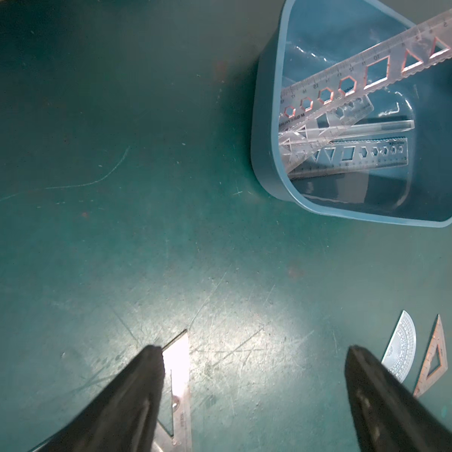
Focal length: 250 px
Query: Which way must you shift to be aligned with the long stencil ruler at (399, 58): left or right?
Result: Right.
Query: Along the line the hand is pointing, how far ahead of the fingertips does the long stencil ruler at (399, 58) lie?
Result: Approximately 15.5 centimetres.
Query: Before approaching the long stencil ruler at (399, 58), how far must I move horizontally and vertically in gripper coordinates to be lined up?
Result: Right 10.6 centimetres, then up 10.4 centimetres.
